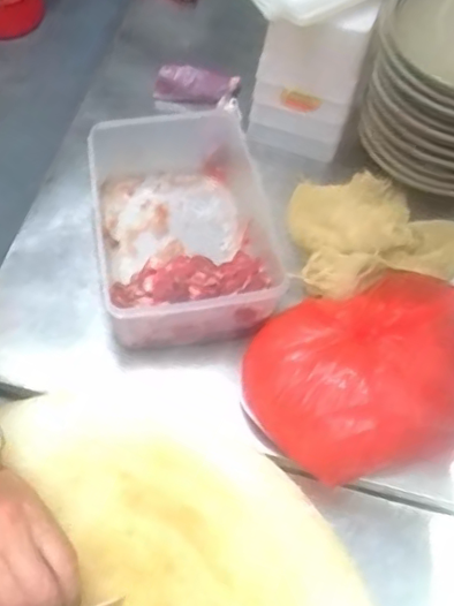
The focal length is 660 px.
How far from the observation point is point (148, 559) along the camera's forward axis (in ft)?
1.667

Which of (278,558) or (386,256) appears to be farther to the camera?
(386,256)

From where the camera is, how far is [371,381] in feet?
1.801

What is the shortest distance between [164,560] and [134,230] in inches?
14.44

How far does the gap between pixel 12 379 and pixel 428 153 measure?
479 millimetres

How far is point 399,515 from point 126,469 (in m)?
0.247

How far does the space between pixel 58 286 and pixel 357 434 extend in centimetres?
33.8

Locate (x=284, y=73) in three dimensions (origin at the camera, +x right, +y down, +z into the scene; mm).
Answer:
(62, -260, 742)

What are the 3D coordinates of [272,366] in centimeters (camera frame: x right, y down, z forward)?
(3.7, 5.5, 59.1)

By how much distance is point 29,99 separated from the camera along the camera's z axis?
2.003 m

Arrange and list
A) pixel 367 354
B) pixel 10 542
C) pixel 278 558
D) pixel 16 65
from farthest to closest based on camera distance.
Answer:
pixel 16 65, pixel 367 354, pixel 278 558, pixel 10 542

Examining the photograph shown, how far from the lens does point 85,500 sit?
520 millimetres

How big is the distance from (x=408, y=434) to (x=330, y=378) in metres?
0.075

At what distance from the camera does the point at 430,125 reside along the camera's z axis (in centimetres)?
66.5

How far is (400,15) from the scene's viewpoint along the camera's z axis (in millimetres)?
704

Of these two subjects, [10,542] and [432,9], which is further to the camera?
[432,9]

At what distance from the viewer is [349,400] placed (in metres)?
0.552

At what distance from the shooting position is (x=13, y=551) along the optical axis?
42.1cm

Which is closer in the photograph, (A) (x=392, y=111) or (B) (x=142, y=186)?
(A) (x=392, y=111)

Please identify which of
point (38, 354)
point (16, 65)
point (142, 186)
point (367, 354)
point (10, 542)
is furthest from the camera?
point (16, 65)

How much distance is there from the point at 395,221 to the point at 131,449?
0.375m

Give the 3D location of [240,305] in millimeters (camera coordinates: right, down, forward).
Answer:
(10, 2, 613)

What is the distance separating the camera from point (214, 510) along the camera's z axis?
52.5cm
